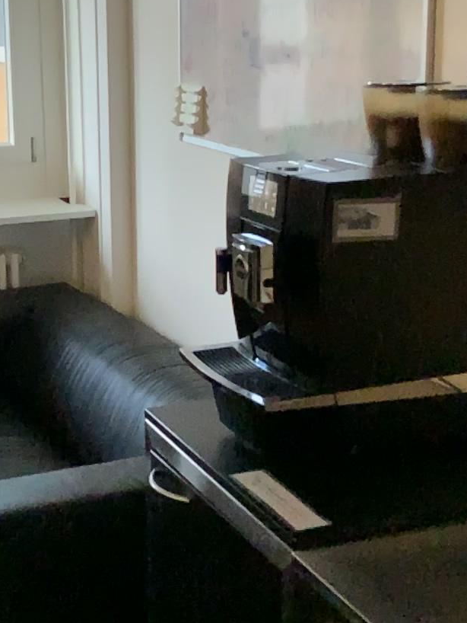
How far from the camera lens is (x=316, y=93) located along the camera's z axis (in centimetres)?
261

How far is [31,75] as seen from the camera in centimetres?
427

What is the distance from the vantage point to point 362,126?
242 cm

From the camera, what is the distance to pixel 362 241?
5.92 feet

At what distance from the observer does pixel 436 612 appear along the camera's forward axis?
1.48 m

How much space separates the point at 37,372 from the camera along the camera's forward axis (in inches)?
146

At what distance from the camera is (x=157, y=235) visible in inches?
140

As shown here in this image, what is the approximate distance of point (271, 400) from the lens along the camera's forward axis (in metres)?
1.90
